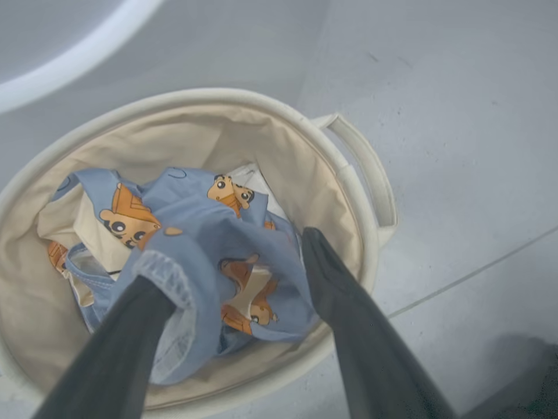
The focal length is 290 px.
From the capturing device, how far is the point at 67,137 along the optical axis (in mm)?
230

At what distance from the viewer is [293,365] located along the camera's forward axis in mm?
197

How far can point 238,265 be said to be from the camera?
9.01 inches

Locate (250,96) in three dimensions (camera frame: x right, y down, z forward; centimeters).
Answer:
(-2.6, -10.0, 24.8)

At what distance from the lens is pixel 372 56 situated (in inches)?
21.95

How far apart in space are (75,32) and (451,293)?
54.0cm

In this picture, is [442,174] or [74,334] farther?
[442,174]

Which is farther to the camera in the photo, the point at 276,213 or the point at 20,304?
the point at 276,213

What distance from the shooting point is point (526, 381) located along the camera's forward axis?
1.367 feet

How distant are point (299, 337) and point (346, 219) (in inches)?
3.84

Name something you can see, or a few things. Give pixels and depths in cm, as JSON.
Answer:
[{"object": "cream basket", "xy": [158, 139], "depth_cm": 27.3}]

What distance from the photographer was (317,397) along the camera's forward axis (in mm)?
381

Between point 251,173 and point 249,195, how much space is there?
0.176 feet

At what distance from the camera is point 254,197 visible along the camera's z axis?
30.6 cm

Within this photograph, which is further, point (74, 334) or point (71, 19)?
point (74, 334)

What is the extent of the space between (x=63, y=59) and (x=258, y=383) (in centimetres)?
27.7

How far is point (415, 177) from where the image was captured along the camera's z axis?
0.490 meters

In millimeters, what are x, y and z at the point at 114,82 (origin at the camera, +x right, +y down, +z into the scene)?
(-138, -106, 221)
